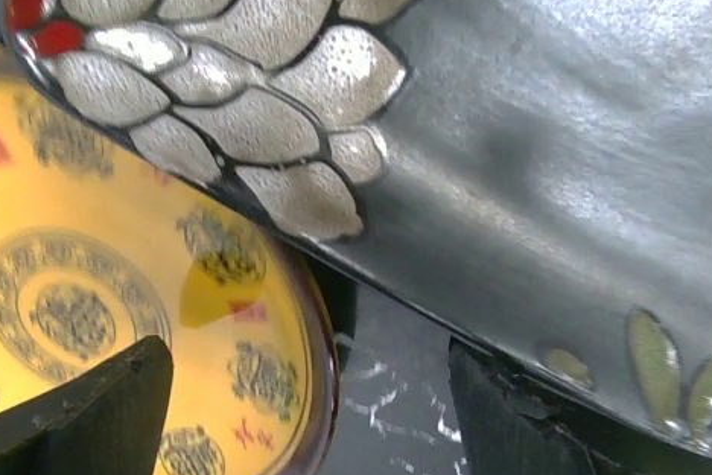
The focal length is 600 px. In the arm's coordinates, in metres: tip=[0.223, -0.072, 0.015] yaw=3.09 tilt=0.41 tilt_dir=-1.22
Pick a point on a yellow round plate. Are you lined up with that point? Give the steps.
Yellow round plate: at (9, 248)
Going straight down, the gripper lands at: (314, 355)
Error right in the image ≈ -0.082 m
Error up in the image ≈ 0.020 m
Image right, in the arm's axes = (cos(yaw), sin(yaw)) = (cos(3.09), sin(3.09)) = (-0.999, 0.052)
Image up, in the arm's axes = (-sin(yaw), cos(yaw)) = (-0.052, -0.999)
Move = error right · image right + error up · image up = -0.082 · (-0.999, 0.052) + 0.020 · (-0.052, -0.999) = (0.081, -0.024) m
Goal = tip + move = (0.223, -0.072) + (0.081, -0.024) = (0.304, -0.096) m
Distance to move = √(0.081² + (-0.024)²) = 0.084 m
Lined up (within 0.02 m)? 0.084 ≥ 0.02, so no
